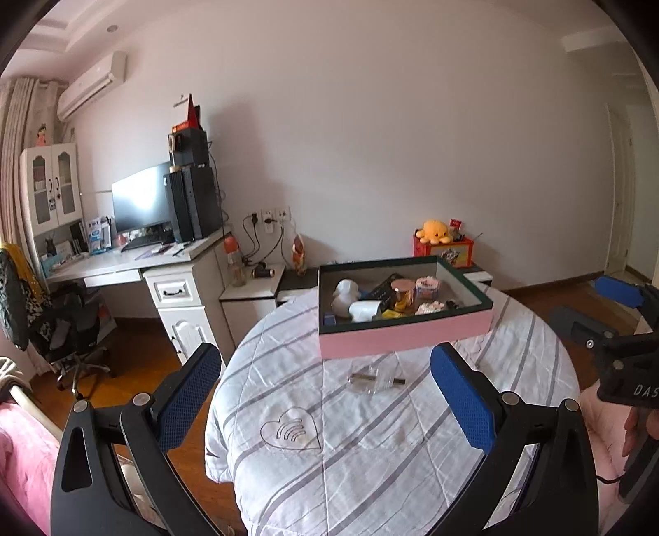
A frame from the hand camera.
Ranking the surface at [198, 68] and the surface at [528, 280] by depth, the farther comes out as the surface at [528, 280].
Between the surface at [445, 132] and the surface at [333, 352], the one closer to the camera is the surface at [333, 352].
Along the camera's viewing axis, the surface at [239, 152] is 1.29 m out.
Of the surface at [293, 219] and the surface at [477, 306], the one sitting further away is the surface at [293, 219].
